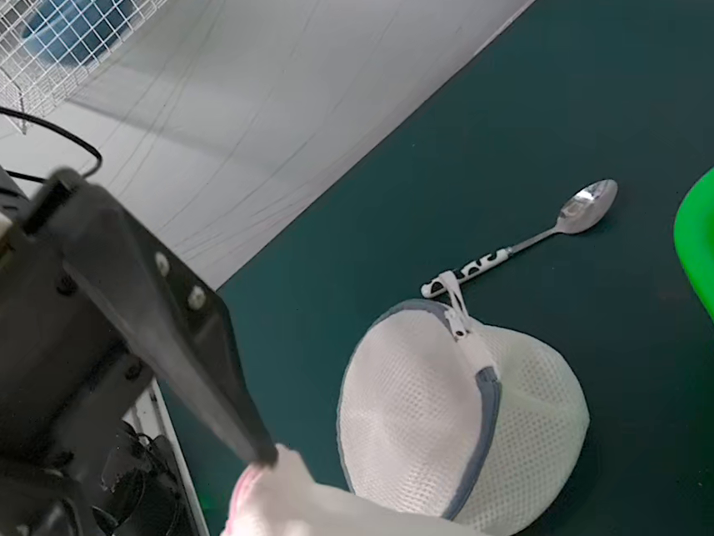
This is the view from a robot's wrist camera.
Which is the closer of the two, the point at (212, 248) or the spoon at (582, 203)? the spoon at (582, 203)
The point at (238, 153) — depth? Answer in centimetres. 72.0 centimetres
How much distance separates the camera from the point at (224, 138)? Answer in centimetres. 70.3 centimetres
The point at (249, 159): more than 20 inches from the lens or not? yes
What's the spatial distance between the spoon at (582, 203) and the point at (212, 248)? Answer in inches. 17.1 inches
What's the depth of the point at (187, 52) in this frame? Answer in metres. 0.644 metres
